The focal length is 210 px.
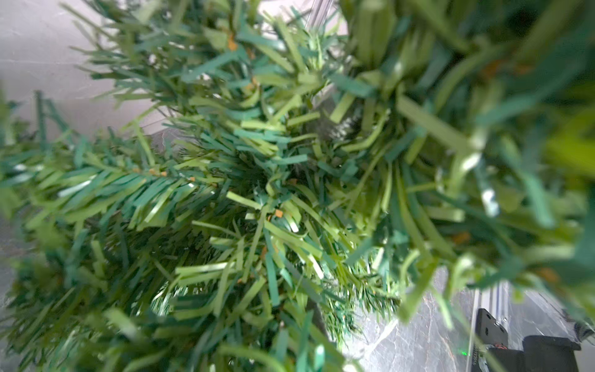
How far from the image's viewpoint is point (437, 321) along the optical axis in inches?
16.63

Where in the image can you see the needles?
[257, 200]

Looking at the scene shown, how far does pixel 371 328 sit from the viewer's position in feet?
1.207

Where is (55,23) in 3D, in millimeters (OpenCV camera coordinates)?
(-268, -160, 230)

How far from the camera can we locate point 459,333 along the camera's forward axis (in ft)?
1.396

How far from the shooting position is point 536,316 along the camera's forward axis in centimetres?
52.1

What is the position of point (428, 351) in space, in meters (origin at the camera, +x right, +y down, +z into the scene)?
(0.243, 0.302, 0.385)

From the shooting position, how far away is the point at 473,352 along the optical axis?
1.368ft

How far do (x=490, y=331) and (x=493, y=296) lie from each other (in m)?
0.097

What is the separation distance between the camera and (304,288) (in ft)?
0.335

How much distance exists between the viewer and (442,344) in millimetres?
402

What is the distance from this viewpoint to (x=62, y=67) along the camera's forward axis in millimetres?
259
